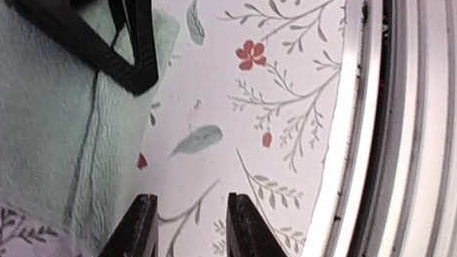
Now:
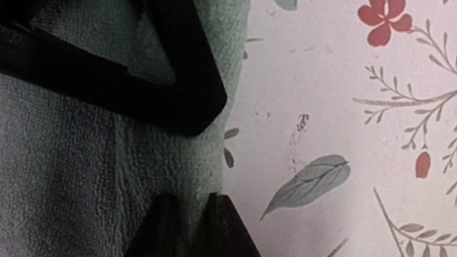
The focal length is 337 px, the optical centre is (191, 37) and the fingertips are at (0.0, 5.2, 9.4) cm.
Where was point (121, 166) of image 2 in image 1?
[98, 101]
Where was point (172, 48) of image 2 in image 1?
[139, 45]
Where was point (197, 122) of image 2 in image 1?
[141, 87]
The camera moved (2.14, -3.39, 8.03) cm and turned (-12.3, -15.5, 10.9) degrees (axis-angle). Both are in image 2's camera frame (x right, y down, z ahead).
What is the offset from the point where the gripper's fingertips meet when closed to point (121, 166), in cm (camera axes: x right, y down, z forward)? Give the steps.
Match in image 1: (98, 101)
Lens distortion: noticeable, but triangulation still works here
With the camera's turn undone = (98, 101) rotated by (12.3, 15.5, -10.9) degrees = (198, 34)
Parallax in y = 34 - 166 = -132 px
Pixels from centre = 34 - 37 = -3 px
Depth = (focal length * move down - pixels from centre * move ahead) / parallax = (337 * (-3.39) - (-3) * 8.03) / (-132) = (-1142.43 - (-24.09)) / (-132) = -1118.34 / (-132) = 8.5 cm
Right of the camera ~ -1.9 cm
Down from the camera ~ 3.4 cm
From the fingertips = (right, down, depth) - fingertips = (-1.9, 3.4, 8.5) - (0.0, 5.2, 9.4) = (-1.9, -1.8, -0.9) cm
Between the fingers? no
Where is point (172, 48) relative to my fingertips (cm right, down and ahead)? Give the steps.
Match in image 1: (139, 45)
Lens distortion: small
With the camera's turn undone = (139, 45) rotated by (12.3, 15.5, -10.9) degrees = (226, -27)
Parallax in y = -27 - 48 = -75 px
Pixels from centre = -27 - 37 = -64 px
Depth = (focal length * move down - pixels from centre * move ahead) / parallax = (337 * (-3.39) - (-64) * 8.03) / (-75) = (-1142.43 - (-513.92)) / (-75) = -628.51 / (-75) = 8.4 cm
Right of the camera = (x - centre x) * depth / focal length = (172 - 191) * 8.4 / 337 = -0.5 cm
Down from the camera = (y - centre y) * depth / focal length = (48 - 37) * 8.4 / 337 = 0.3 cm
From the fingertips = (right, down, depth) - fingertips = (-0.5, 0.3, 8.4) - (0.0, 5.2, 9.4) = (-0.5, -4.9, -1.0) cm
Between the fingers? no
